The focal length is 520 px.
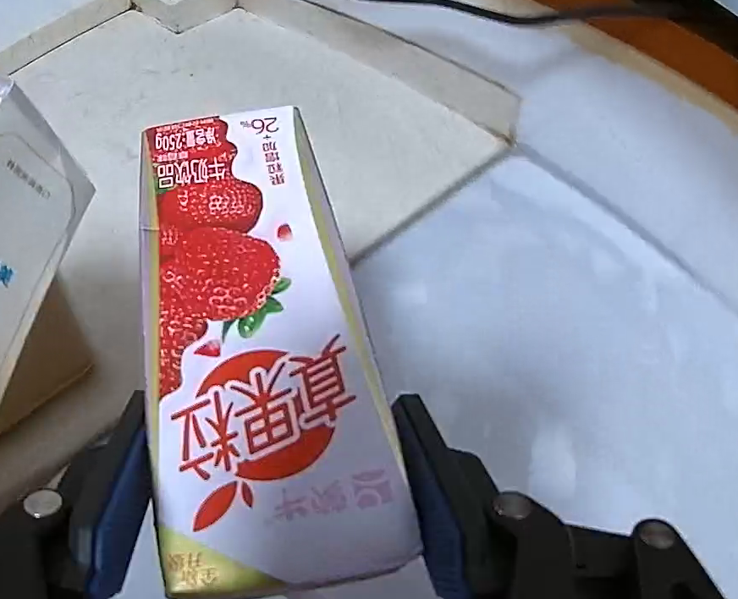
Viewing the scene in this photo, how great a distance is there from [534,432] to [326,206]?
0.594 feet

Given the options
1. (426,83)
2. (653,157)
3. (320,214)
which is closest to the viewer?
(320,214)

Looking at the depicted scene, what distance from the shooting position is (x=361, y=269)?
1.033ft

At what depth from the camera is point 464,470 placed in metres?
0.094

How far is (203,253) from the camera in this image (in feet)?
0.402

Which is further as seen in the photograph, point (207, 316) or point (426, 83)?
point (426, 83)

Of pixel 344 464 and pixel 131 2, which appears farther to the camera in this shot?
pixel 131 2

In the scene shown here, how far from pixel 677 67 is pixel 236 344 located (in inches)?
10.65

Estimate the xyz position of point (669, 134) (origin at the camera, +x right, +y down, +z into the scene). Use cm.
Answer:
(18.4, -9.3, 26.3)

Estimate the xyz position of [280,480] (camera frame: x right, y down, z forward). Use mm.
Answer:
(-16, 35, 96)

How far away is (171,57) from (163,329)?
0.485 meters

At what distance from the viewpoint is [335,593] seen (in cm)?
21.3

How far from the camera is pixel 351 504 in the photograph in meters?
0.095

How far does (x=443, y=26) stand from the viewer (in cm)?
34.8

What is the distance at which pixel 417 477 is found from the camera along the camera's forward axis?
0.327 ft

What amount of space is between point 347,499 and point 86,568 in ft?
0.163

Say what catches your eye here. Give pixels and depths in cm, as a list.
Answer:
- strawberry milk carton (258, 364): 10.8 cm

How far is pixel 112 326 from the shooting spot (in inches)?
11.48
